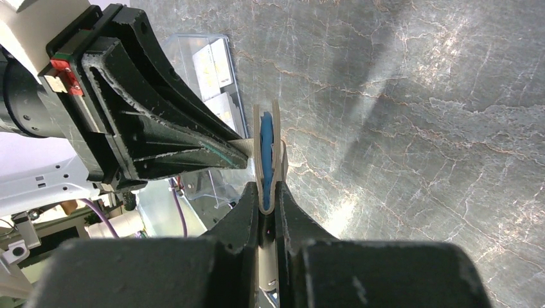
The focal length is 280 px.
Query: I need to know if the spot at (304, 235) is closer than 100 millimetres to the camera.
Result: Yes
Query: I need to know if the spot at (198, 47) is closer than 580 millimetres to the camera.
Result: Yes
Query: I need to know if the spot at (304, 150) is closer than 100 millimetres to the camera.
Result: No
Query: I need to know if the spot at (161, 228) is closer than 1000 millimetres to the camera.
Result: Yes
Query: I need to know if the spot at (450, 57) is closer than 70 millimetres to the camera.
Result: No
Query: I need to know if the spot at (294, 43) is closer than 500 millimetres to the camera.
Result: Yes
